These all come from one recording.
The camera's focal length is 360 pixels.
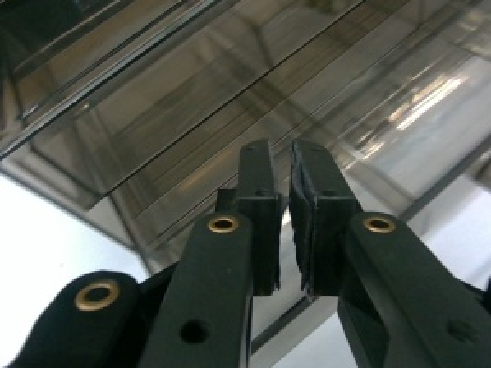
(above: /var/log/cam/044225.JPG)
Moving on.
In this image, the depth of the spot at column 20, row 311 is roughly 20cm.
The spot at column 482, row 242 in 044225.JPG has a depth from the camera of 14cm.
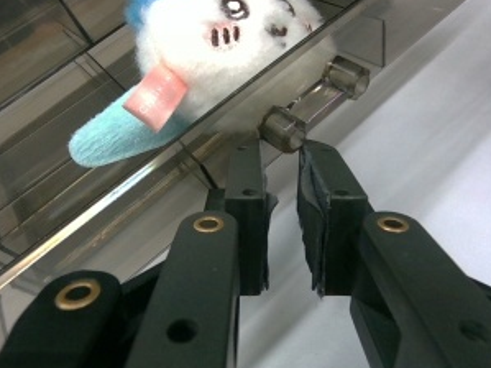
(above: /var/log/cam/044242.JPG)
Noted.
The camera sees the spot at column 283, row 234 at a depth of 14cm.
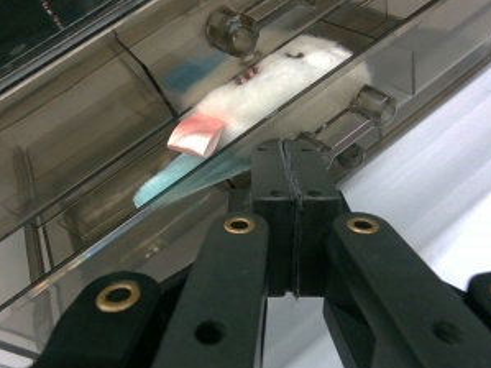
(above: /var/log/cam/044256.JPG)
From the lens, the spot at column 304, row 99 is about 10cm away.
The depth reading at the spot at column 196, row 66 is 10cm.
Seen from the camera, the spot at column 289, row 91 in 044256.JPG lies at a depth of 10cm.
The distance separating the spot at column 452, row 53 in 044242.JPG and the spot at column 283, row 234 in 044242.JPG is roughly 12cm.
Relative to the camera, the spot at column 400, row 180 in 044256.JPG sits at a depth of 15cm.
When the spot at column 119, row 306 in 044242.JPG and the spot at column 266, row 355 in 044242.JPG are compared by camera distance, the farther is the spot at column 266, row 355 in 044242.JPG.
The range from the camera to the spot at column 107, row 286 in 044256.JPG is 6cm.
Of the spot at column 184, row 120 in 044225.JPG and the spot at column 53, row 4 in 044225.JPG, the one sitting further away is the spot at column 53, row 4 in 044225.JPG.
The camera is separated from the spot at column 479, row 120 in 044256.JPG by 15cm.
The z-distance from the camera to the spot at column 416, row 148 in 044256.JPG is 16cm.
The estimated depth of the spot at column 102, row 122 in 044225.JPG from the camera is 10cm.
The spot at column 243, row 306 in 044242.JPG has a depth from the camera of 13cm.
